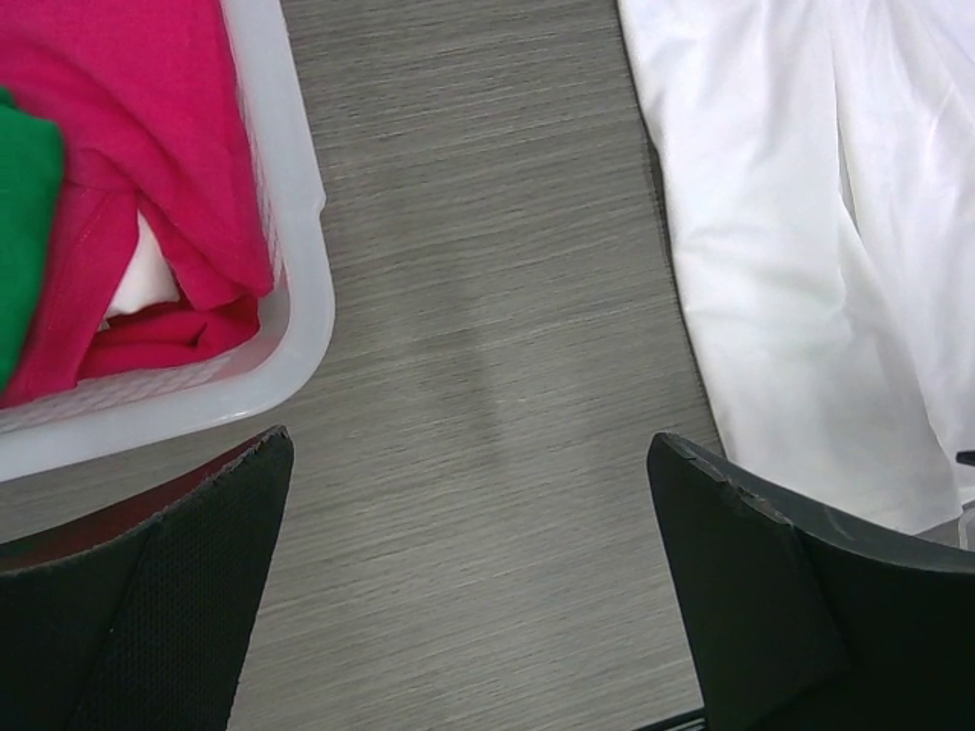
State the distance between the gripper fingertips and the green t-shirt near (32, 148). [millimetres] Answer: It measures 169 mm.
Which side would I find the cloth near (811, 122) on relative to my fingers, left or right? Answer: Right!
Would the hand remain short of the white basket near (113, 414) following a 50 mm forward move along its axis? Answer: no
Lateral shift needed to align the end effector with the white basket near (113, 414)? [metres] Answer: Close to 0.114 m to the left.
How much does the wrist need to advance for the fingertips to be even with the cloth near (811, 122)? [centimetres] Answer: Looks like 21.6 cm.
